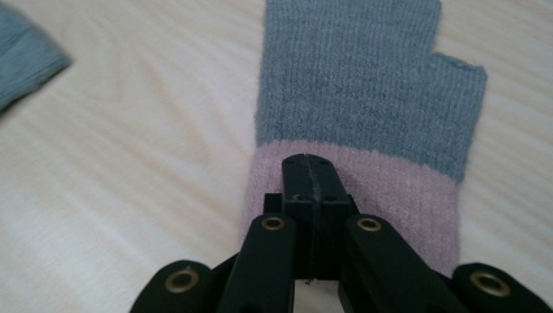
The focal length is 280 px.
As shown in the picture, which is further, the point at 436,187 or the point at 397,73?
the point at 397,73

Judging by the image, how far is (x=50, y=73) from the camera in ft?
0.48

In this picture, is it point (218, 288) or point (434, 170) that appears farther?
point (434, 170)

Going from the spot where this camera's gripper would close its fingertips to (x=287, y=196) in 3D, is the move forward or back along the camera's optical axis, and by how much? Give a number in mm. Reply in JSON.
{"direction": "back", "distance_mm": 34}

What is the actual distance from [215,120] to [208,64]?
0.03m

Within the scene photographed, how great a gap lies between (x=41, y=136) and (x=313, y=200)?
13.8cm

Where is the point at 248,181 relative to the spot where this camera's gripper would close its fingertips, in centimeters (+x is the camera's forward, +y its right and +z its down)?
(1.1, -2.1, 0.5)

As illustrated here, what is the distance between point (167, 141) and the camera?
13.4cm

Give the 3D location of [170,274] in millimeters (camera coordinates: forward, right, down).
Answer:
(59, -22, 25)

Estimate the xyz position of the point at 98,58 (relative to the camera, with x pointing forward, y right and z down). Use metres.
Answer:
(0.150, -0.095, -0.053)

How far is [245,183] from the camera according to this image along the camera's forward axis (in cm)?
12.5

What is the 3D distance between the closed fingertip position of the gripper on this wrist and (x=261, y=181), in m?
0.02

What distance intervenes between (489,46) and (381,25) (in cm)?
5.8

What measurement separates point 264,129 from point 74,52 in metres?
0.12

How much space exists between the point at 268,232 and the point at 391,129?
87 millimetres

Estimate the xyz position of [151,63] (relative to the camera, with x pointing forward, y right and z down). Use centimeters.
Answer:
(14.9, -6.5, -4.9)

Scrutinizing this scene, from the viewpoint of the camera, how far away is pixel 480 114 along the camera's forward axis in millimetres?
130

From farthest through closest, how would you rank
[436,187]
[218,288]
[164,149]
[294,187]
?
[164,149] → [436,187] → [294,187] → [218,288]

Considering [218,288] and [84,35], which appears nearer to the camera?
[218,288]

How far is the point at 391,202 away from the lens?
10.5 centimetres

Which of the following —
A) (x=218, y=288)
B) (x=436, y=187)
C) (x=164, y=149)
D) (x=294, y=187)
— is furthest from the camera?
(x=164, y=149)

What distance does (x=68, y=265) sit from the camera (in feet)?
0.38

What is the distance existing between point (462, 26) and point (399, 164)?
0.315 ft

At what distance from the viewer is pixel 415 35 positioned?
148mm

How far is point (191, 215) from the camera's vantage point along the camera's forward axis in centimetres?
12.2

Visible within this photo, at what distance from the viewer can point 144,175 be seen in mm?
128

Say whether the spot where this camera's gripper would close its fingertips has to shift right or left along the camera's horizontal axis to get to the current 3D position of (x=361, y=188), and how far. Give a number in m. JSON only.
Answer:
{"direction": "right", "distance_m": 0.024}
